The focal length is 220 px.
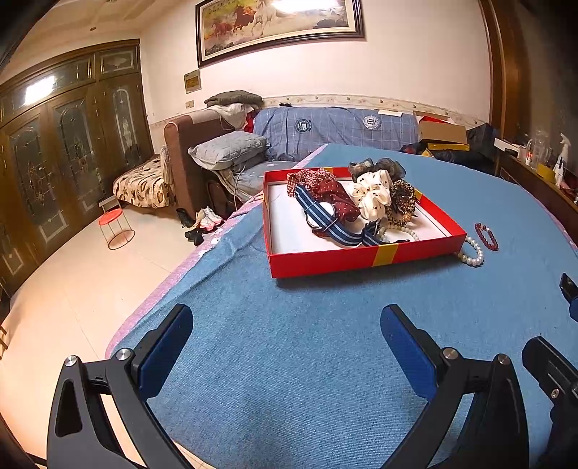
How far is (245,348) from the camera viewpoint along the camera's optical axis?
174mm

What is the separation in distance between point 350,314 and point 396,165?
285 millimetres

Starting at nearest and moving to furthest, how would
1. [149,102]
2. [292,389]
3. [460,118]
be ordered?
1. [292,389]
2. [460,118]
3. [149,102]

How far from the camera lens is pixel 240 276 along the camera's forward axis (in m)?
0.24

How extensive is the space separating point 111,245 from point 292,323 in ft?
7.64

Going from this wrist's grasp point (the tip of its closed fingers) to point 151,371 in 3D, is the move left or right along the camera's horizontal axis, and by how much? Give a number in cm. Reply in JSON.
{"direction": "left", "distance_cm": 5.1}

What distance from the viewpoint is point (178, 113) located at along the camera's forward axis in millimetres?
2445

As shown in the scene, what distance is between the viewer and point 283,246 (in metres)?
0.27

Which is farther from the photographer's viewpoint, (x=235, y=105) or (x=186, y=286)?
(x=235, y=105)

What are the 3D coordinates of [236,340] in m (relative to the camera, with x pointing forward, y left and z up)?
(0.180, 0.045, -0.088)

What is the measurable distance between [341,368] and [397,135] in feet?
5.63

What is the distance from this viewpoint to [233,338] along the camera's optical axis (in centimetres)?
18.2

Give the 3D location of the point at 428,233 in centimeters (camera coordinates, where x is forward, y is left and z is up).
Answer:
(27.5, -20.4, 1.1)

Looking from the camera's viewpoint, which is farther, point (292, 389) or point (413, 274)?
point (413, 274)

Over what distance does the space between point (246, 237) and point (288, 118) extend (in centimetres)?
178.8

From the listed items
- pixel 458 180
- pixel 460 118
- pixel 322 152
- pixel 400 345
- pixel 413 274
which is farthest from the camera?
pixel 460 118

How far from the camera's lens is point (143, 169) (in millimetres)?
2269

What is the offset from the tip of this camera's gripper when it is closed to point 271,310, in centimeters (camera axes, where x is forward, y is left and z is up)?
(7.5, 1.5, -3.2)

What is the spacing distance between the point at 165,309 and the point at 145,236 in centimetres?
201.1

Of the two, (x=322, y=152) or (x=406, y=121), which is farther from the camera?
(x=406, y=121)

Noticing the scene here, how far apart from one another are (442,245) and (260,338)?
0.23m

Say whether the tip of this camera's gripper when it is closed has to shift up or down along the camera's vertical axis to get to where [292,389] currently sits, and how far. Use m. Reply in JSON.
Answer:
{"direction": "down", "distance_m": 0.079}

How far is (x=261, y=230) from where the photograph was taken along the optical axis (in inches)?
12.20

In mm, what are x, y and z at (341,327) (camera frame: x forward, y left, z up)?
(185, -48, -77)

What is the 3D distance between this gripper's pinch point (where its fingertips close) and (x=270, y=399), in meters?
0.09

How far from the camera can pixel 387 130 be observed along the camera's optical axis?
4.633 feet

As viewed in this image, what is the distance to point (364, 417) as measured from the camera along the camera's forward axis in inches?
4.59
